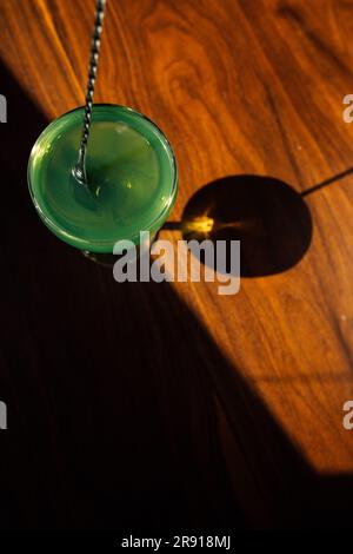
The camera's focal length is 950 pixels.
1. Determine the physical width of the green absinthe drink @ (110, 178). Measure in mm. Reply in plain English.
94mm or so.
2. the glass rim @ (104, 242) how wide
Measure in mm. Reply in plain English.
Around 92mm, I'd say.
